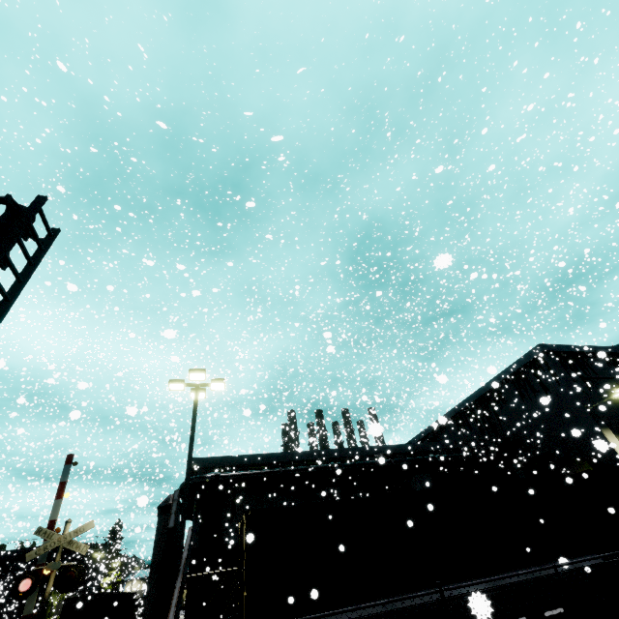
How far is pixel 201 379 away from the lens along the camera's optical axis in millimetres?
13828

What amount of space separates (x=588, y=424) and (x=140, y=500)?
1285 inches

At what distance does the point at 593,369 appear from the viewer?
2942cm

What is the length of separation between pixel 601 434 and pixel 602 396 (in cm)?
531

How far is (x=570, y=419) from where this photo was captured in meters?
26.7

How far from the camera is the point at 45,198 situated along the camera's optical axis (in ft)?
20.7

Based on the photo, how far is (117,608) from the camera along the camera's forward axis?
2138 centimetres

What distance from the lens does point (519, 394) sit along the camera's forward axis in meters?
31.2

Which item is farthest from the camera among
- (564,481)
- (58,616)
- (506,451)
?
(58,616)

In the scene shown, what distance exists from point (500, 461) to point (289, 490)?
836 inches

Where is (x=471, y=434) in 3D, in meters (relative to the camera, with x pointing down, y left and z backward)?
(14.91, -19.29, -36.84)

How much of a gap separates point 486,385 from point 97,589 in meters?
74.7

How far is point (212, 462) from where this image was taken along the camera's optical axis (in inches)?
967

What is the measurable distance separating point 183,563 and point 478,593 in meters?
1.91

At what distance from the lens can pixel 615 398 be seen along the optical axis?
27781 millimetres

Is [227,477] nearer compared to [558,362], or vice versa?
[227,477]

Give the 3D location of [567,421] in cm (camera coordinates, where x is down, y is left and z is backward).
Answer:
(971, -2241, -2691)

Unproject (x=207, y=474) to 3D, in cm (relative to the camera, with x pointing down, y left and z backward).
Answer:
(1253, 775, -2352)

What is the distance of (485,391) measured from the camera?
34.0m

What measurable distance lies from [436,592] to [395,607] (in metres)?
5.56

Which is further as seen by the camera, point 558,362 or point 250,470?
point 558,362

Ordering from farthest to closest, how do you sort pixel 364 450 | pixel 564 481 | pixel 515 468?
pixel 364 450 > pixel 515 468 > pixel 564 481

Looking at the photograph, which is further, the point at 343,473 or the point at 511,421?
the point at 511,421
